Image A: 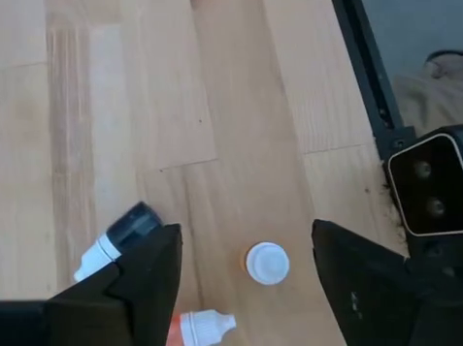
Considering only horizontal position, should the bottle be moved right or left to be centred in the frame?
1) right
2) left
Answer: 1
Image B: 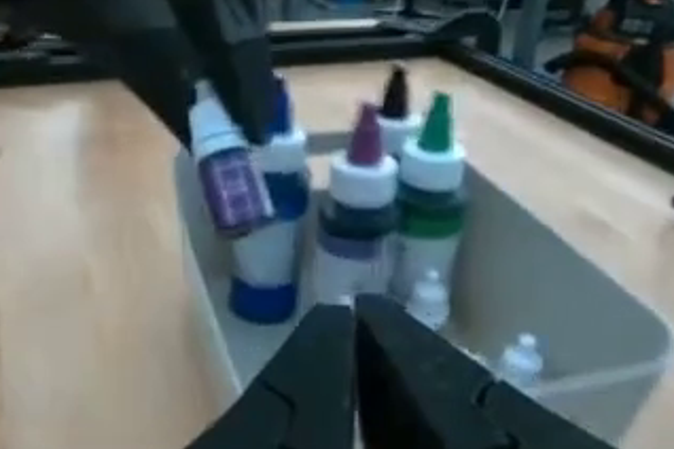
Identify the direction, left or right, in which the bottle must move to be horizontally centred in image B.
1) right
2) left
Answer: 1
